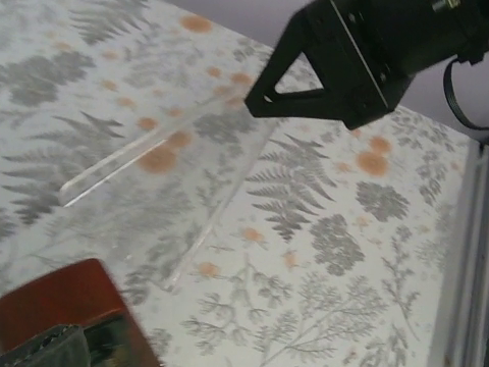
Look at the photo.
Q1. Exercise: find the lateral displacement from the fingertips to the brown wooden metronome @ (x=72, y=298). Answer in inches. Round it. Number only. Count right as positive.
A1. -3

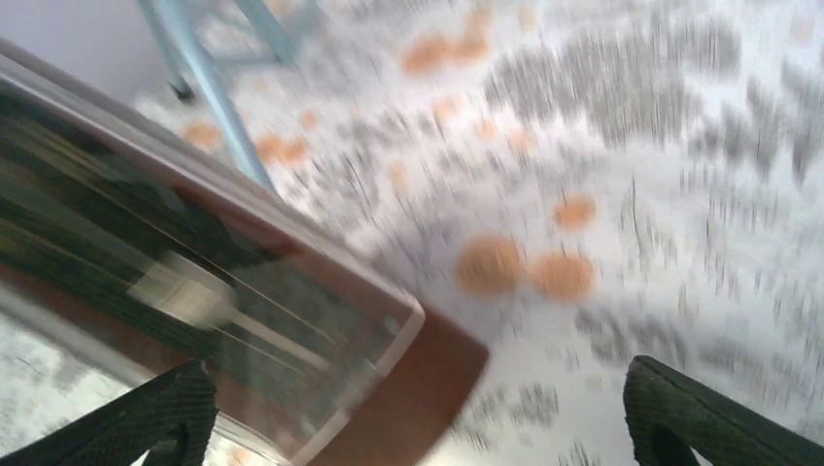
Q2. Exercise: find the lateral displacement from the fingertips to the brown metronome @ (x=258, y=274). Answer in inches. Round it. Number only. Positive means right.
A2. -2

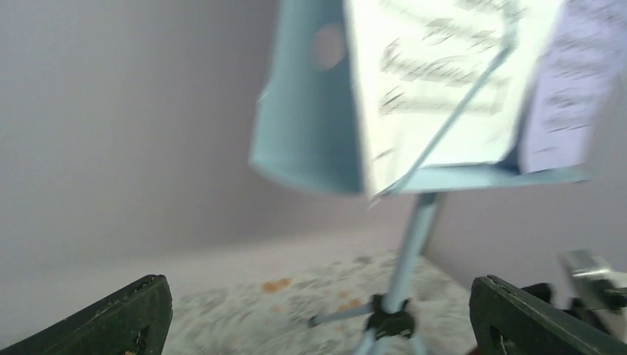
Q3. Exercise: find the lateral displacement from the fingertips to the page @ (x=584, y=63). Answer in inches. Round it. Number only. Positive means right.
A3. +10

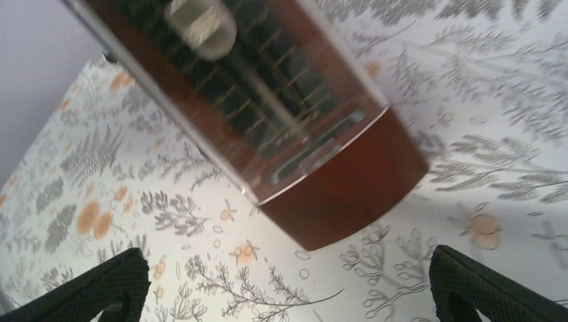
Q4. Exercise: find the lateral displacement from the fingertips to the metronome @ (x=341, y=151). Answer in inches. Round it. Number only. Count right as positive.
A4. +1

